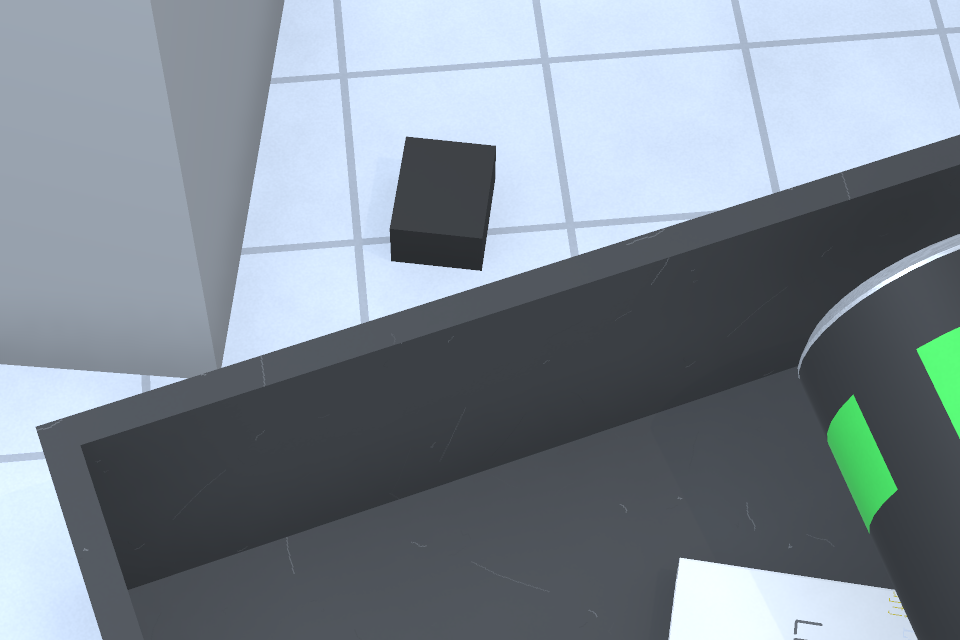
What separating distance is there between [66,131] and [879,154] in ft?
0.778

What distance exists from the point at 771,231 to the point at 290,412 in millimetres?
117

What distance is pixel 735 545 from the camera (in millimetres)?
530

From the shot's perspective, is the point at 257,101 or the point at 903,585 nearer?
the point at 903,585

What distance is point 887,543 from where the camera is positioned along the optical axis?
471 mm

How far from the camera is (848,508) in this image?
0.536 m

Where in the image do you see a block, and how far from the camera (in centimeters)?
[443,203], 57.0 centimeters

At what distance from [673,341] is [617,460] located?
0.038 meters

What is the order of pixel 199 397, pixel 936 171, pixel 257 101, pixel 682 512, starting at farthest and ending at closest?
pixel 257 101 > pixel 682 512 > pixel 936 171 > pixel 199 397

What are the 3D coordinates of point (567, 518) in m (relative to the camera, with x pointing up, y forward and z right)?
(-0.049, 0.534, 0.022)

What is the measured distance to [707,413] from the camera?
55.0 cm

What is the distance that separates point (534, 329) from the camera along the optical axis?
0.493 meters

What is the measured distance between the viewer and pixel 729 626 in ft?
1.667

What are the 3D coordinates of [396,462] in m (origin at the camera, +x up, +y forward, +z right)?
(-0.034, 0.520, -0.020)

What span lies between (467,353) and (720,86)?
15.8cm

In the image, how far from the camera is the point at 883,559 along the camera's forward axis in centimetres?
47.9

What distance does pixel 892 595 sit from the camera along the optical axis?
51.3 cm
